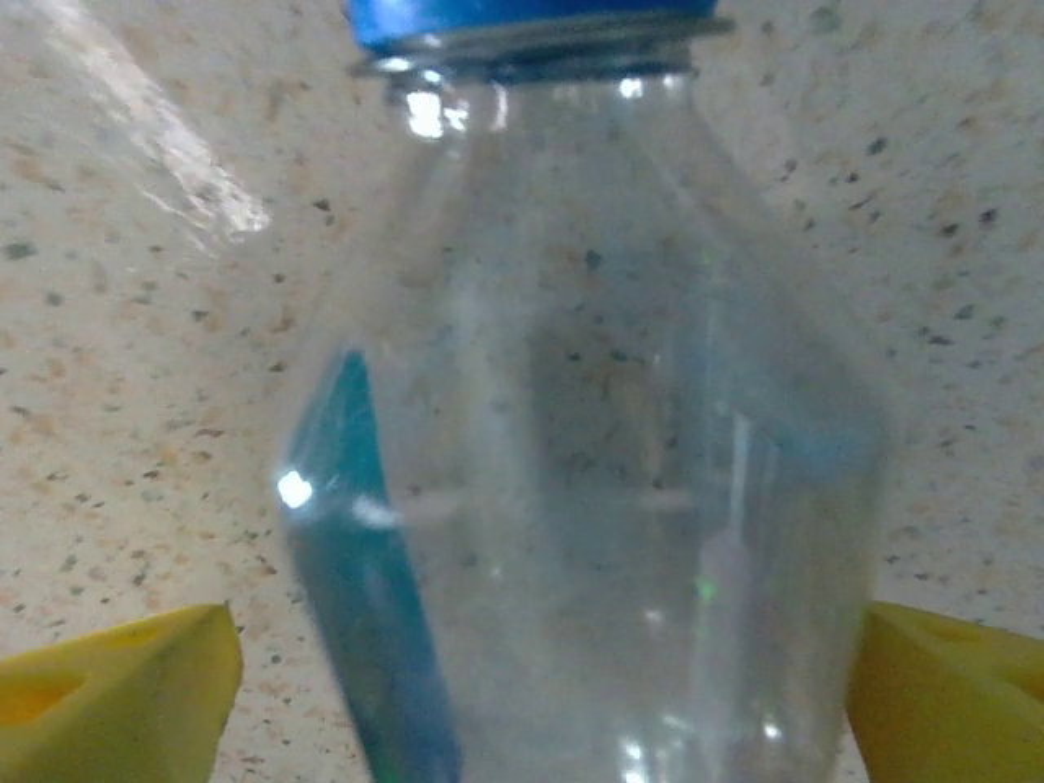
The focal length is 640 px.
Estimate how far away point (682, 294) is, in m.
0.09
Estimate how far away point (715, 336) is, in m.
0.10
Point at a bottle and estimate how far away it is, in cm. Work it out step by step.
Position in the image: (581, 468)
Opposite edges: (307, 391), (884, 391)
Span in pixels = 884 - 307 = 577 px
True span: about 9.1 cm
Depth = focal length * true span / span in pixels = 640 * 9.1 / 577 = 10.1 cm
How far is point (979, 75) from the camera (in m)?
0.08
